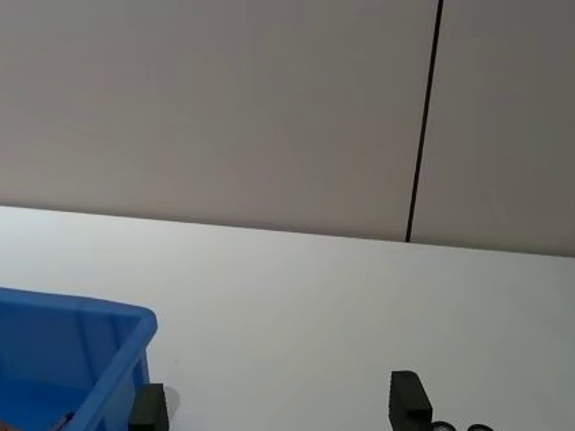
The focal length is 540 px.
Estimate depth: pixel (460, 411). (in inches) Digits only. 13.7
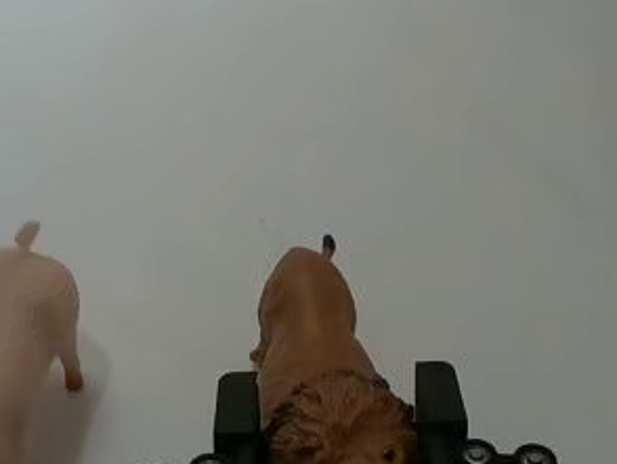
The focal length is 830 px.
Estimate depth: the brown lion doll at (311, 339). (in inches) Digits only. 6.8
